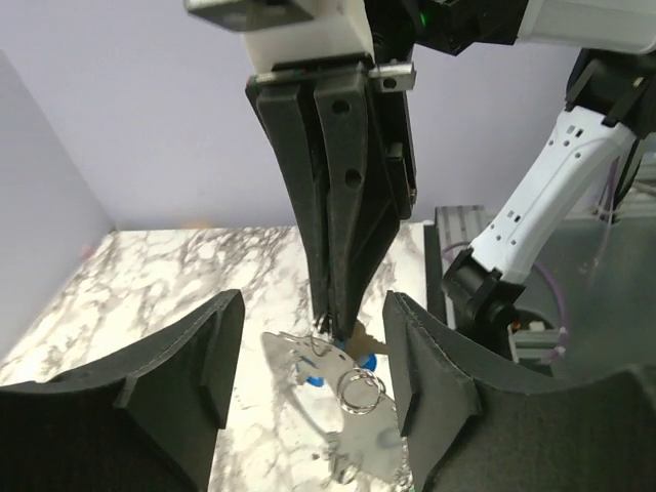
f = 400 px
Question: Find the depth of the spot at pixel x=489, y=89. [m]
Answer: Roughly 0.644 meters.

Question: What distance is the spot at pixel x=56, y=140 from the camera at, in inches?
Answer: Roughly 31.4 inches.

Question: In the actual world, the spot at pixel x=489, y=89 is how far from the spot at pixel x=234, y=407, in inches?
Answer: Roughly 24.5 inches.

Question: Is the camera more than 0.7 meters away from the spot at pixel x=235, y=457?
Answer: No.

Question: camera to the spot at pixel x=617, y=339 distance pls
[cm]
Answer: Roughly 54.5 centimeters.

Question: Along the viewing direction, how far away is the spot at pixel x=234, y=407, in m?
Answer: Roughly 0.554 meters.

